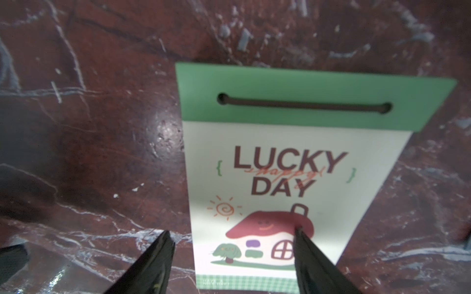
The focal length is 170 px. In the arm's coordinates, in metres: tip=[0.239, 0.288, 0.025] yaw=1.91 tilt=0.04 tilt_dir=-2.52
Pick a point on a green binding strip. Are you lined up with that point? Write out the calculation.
Green binding strip: at (416, 96)
Going straight down, the gripper lands at: (232, 224)
Gap right in the image ≈ 0.078 m
Gap up in the image ≈ 0.074 m
Image right, in the arm's axes = (cos(yaw), sin(yaw)) = (cos(1.91), sin(1.91)) = (-0.333, 0.943)
Image up, in the arm's axes = (-sin(yaw), cos(yaw)) = (-0.943, -0.333)
Move = gap right × image right + gap up × image up = 0.078 × (-0.333, 0.943) + 0.074 × (-0.943, -0.333) = (-0.096, 0.049) m
Target = tip + move = (0.239, 0.288) + (-0.096, 0.049) = (0.143, 0.337) m
Distance to move = √((-0.096)² + 0.049²) = 0.108 m
Lined up (within 0.02 m)? 0.108 ≥ 0.02, so no
